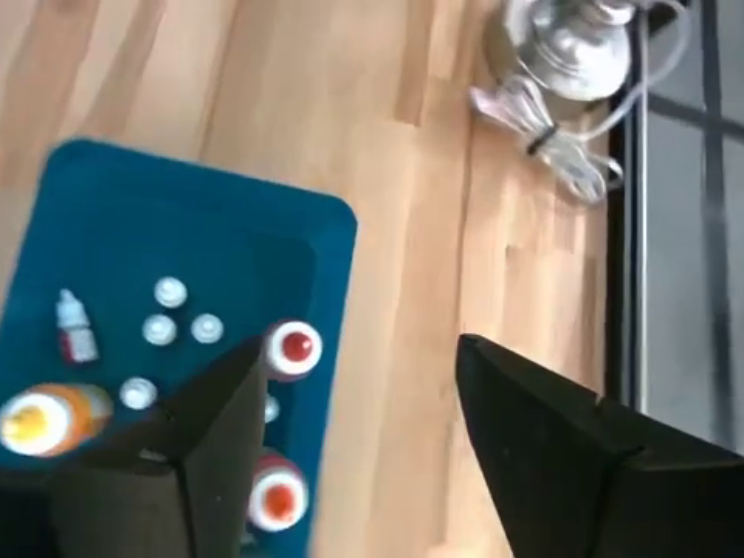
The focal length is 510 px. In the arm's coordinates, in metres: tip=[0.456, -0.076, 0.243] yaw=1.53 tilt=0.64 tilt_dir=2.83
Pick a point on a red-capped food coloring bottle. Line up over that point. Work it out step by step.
Red-capped food coloring bottle: at (81, 354)
Where the gripper would land: (266, 395)
Error right in the image: about -0.117 m
Error up in the image: about 0.023 m
Image right, in the arm's axes = (cos(yaw), sin(yaw)) = (cos(1.53), sin(1.53)) = (0.041, 0.999)
Image up, in the arm's axes = (-sin(yaw), cos(yaw)) = (-0.999, 0.041)
Move = error right * image right + error up * image up = -0.117 * (0.041, 0.999) + 0.023 * (-0.999, 0.041) = (-0.028, -0.116) m
New position = tip + move = (0.456, -0.076) + (-0.028, -0.116) = (0.428, -0.192) m
Distance to move = sqrt((-0.028)^2 + (-0.116)^2) = 0.119 m
Lined up already (within 0.02 m)? 0.119 >= 0.02, so no
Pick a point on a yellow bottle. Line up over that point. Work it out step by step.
Yellow bottle: at (53, 416)
Where the gripper would land: (266, 395)
Error right in the image: about -0.109 m
Error up in the image: about -0.013 m
Image right, in the arm's axes = (cos(yaw), sin(yaw)) = (cos(1.53), sin(1.53)) = (0.041, 0.999)
Image up, in the arm's axes = (-sin(yaw), cos(yaw)) = (-0.999, 0.041)
Move = error right * image right + error up * image up = -0.109 * (0.041, 0.999) + (-0.013) * (-0.999, 0.041) = (0.009, -0.109) m
New position = tip + move = (0.456, -0.076) + (0.009, -0.109) = (0.465, -0.185) m
Distance to move = sqrt(0.009^2 + (-0.109)^2) = 0.109 m
Lined up already (within 0.02 m)? 0.109 >= 0.02, so no
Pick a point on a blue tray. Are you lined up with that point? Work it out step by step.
Blue tray: at (143, 217)
Where the gripper would land: (266, 395)
Error right in the image: about -0.091 m
Error up in the image: about 0.119 m
Image right, in the arm's axes = (cos(yaw), sin(yaw)) = (cos(1.53), sin(1.53)) = (0.041, 0.999)
Image up, in the arm's axes = (-sin(yaw), cos(yaw)) = (-0.999, 0.041)
Move = error right * image right + error up * image up = -0.091 * (0.041, 0.999) + 0.119 * (-0.999, 0.041) = (-0.123, -0.086) m
New position = tip + move = (0.456, -0.076) + (-0.123, -0.086) = (0.333, -0.162) m
Distance to move = sqrt((-0.123)^2 + (-0.086)^2) = 0.150 m
Lined up (within 0.02 m)? 0.150 >= 0.02, so no
